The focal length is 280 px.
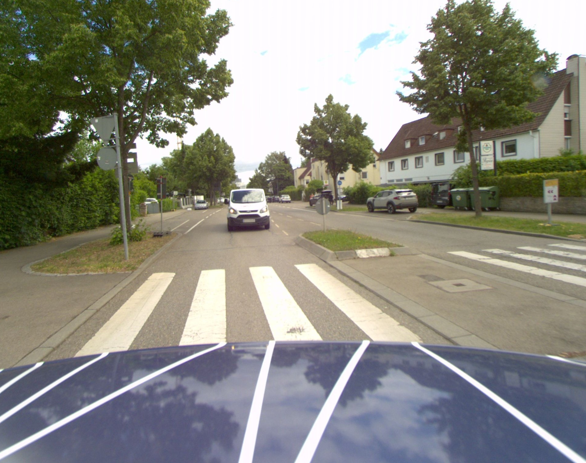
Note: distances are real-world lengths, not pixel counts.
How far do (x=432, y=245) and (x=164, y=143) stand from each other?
11013 millimetres

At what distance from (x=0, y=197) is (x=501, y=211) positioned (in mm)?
22545

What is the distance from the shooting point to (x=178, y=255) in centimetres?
831

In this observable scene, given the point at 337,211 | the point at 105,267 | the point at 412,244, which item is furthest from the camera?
the point at 337,211

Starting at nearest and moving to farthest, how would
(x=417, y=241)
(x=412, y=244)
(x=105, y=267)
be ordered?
(x=105, y=267) < (x=412, y=244) < (x=417, y=241)

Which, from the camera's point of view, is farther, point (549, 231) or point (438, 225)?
point (438, 225)

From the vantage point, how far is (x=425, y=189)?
2280 cm

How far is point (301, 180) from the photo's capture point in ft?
248

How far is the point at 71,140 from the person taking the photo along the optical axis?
9.03 meters

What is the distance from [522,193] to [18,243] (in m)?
22.9

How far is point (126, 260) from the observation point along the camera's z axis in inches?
282

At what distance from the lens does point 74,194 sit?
1209cm

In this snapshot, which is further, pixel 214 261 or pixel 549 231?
pixel 549 231

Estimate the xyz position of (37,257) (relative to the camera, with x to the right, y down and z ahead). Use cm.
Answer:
(-768, 78, 789)

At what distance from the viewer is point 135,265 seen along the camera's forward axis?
22.2ft

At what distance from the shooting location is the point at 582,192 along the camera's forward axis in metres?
13.4

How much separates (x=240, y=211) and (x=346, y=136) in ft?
57.0

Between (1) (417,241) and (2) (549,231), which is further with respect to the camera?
(2) (549,231)

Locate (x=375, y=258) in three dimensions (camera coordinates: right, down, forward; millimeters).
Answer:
(1895, 590, 6807)

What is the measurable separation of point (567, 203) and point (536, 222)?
399 centimetres

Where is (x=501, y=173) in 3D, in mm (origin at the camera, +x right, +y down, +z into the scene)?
(13887, -3996, 19446)

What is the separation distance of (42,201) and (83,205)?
9.85 ft

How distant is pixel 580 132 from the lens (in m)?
24.9
